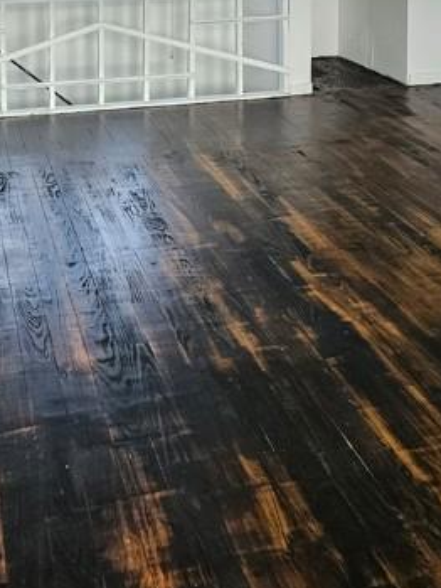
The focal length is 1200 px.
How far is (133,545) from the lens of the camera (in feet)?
9.61

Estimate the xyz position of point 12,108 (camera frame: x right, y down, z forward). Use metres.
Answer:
(-1.67, -1.49, 9.56)

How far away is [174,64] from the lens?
10178 millimetres

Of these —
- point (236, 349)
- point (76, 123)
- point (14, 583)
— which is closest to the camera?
point (14, 583)

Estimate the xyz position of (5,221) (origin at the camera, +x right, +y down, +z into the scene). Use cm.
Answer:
(-104, -35, 577)

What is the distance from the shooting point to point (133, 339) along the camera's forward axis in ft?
14.0

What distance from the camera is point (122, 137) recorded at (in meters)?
7.67

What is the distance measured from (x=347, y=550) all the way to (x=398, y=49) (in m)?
7.02

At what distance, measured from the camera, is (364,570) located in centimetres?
282

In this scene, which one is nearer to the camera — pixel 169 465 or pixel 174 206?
pixel 169 465

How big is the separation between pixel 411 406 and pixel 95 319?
1313 mm

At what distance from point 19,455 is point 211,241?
7.22ft

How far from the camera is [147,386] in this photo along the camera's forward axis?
3856 mm

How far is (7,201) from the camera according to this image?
6.13m

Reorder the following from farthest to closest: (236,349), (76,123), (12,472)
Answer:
(76,123) > (236,349) > (12,472)

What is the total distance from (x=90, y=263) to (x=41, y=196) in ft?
4.05

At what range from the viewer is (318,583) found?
276 centimetres

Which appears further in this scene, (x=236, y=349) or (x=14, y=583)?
(x=236, y=349)

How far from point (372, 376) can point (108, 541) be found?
1.28 metres

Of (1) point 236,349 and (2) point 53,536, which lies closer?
(2) point 53,536

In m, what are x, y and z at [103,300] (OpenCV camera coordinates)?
(-0.45, 0.03, 4.65)

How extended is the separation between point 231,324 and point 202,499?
132 centimetres

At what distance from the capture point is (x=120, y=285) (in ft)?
15.9
